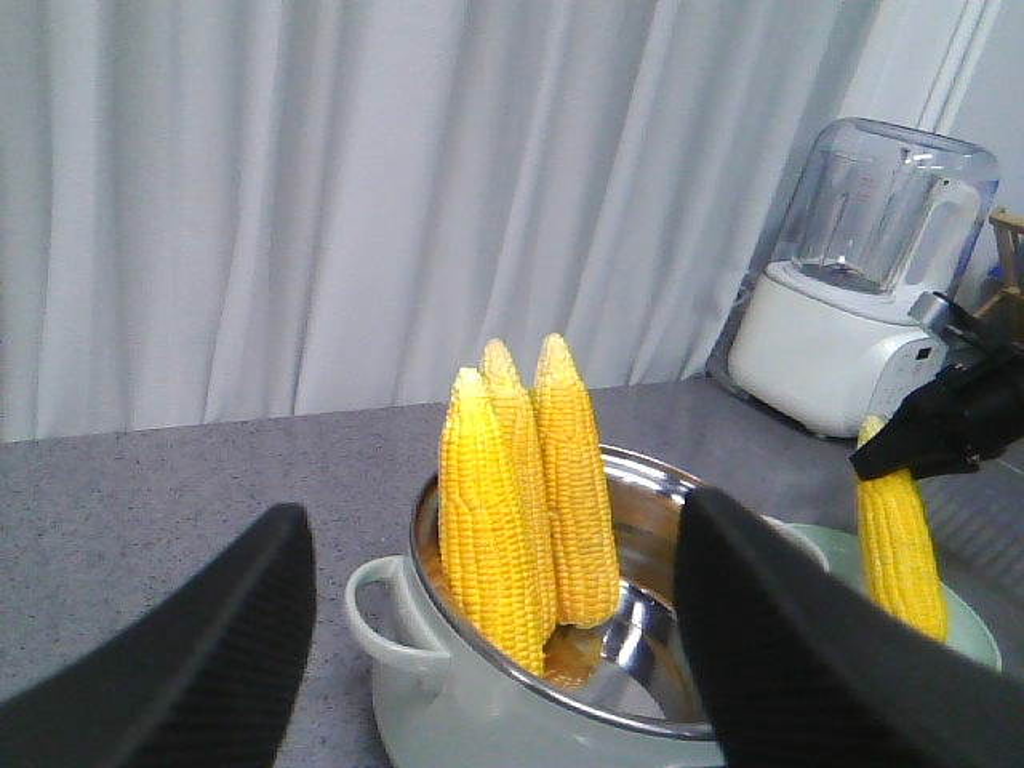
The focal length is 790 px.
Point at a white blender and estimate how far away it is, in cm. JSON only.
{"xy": [856, 306], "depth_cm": 90.1}
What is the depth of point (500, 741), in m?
0.353
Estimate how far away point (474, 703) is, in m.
0.357
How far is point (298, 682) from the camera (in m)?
0.111
